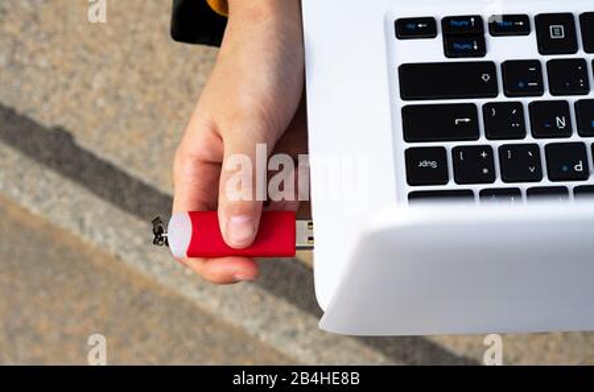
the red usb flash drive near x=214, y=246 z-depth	17.7 inches
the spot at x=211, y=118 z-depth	19.9 inches
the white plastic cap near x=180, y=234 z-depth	17.3 inches
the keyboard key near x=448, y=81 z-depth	16.8 inches
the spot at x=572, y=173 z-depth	16.6 inches
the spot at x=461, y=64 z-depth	16.9 inches
